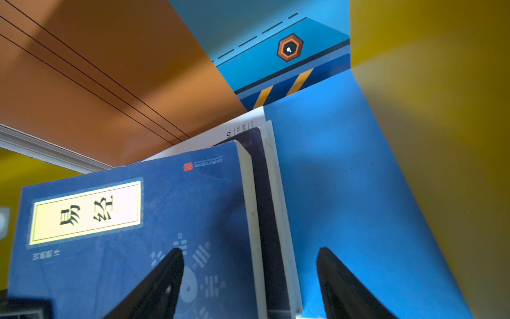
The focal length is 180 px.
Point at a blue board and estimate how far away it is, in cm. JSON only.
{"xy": [353, 209], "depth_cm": 14.1}
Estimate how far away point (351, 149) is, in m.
0.16
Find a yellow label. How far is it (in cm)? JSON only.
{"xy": [103, 209], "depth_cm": 13.8}
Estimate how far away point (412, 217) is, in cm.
12.4
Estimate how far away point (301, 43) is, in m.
0.31
